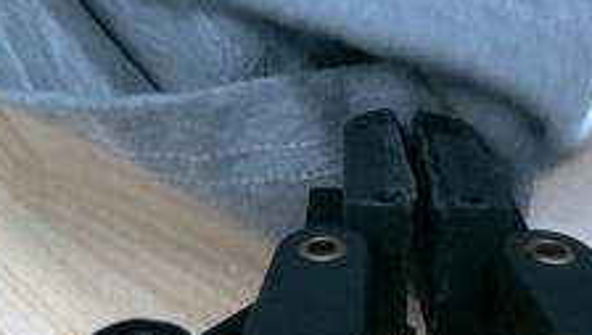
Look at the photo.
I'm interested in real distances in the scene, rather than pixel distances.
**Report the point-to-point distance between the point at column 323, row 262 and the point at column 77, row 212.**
87 millimetres.

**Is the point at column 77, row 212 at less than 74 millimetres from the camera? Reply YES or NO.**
NO.

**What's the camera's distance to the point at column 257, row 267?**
122 millimetres.

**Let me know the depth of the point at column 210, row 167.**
115 millimetres.

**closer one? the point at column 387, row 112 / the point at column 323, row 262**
The point at column 323, row 262.

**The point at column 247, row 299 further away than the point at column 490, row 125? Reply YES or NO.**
YES.

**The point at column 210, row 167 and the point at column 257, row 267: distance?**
24 millimetres.

